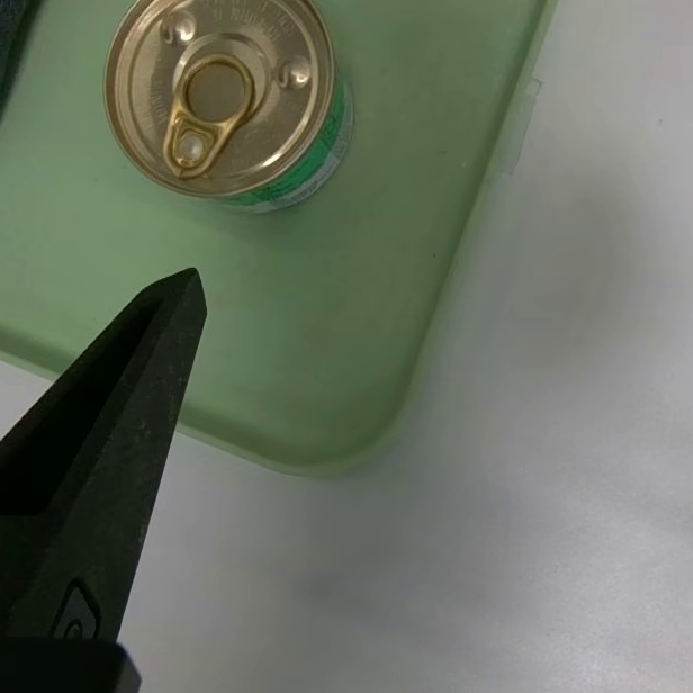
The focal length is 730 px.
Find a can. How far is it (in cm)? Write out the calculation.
Position in the image: (227, 95)
Edge pixels: (112, 130), (333, 53)
Span in the image = √((333 - 112)² + (130 - 53)²) = 234 px
Actual span ≈ 6.5 cm
Depth = focal length · actual span / span in the image = 730 · 6.5 / 234 = 20.3 cm
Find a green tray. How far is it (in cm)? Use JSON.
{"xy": [2, 241], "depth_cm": 24.4}
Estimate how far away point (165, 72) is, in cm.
20.1
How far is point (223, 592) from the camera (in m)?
0.232
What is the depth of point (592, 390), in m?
0.221
